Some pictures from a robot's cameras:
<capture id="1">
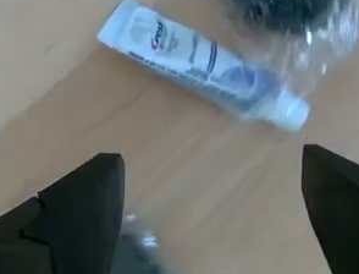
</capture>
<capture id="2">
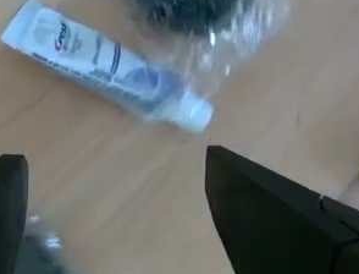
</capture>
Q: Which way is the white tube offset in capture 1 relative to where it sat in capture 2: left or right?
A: Right.
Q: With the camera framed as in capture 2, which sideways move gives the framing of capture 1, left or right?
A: Left.
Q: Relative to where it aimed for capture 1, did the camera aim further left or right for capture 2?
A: Right.
